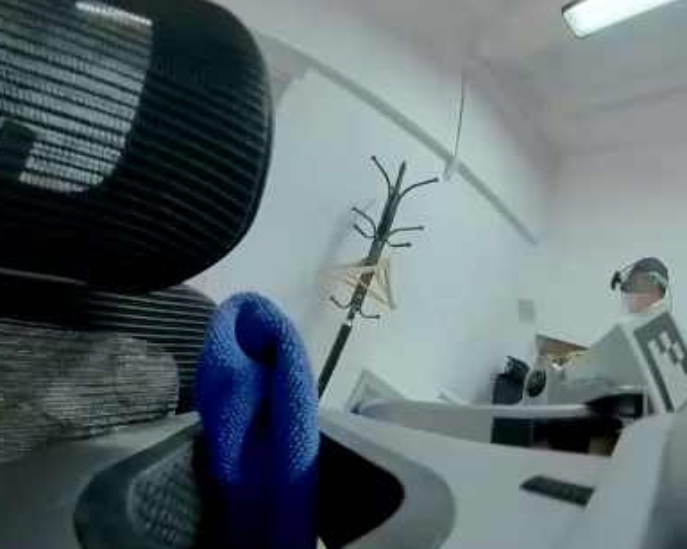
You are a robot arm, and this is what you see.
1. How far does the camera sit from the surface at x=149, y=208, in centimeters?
6.9
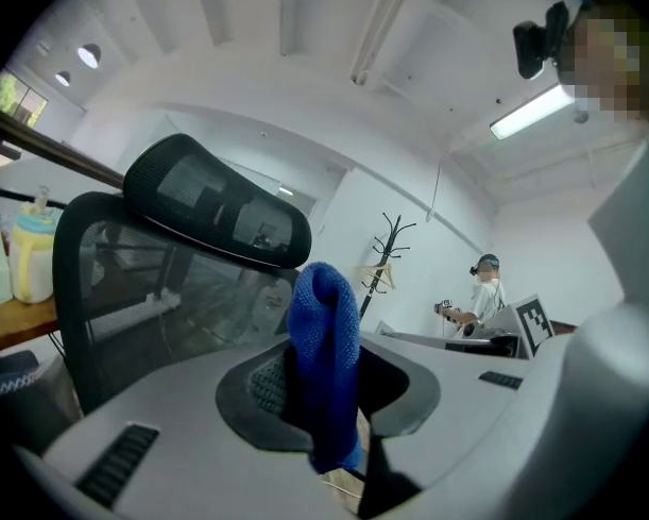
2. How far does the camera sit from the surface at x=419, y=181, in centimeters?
163.6
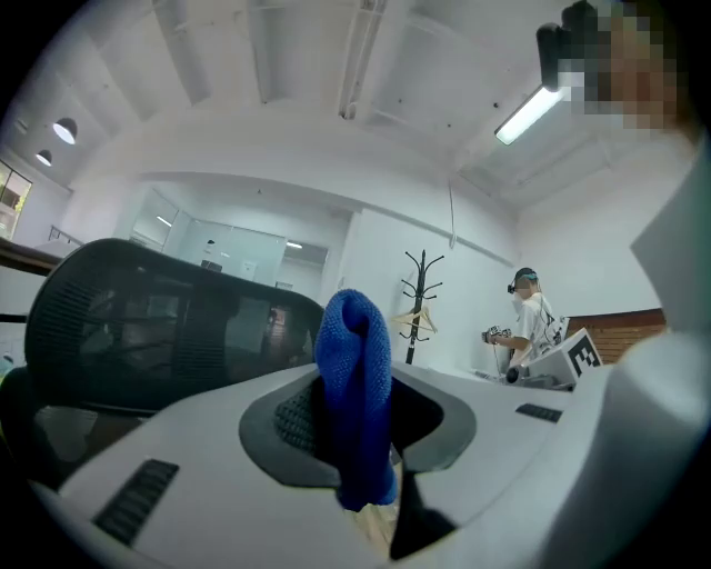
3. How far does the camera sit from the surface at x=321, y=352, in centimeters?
7.8
